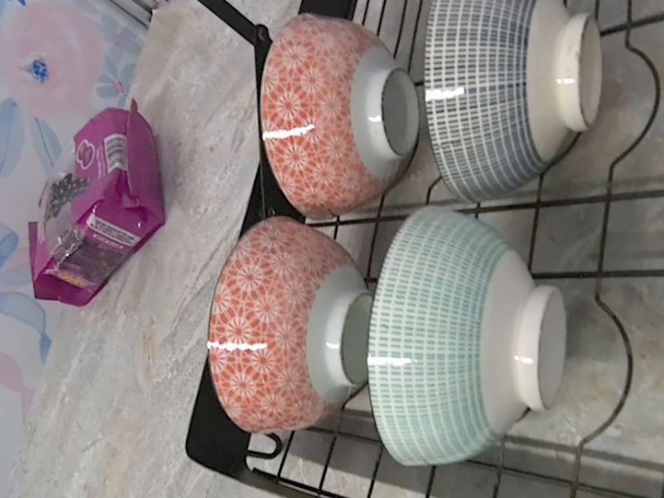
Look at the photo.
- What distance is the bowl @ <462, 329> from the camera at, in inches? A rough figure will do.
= 10
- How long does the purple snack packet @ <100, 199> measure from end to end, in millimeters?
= 197
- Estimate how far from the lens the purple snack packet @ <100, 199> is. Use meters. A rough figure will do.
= 0.58
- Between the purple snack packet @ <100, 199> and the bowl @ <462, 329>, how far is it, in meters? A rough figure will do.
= 0.44
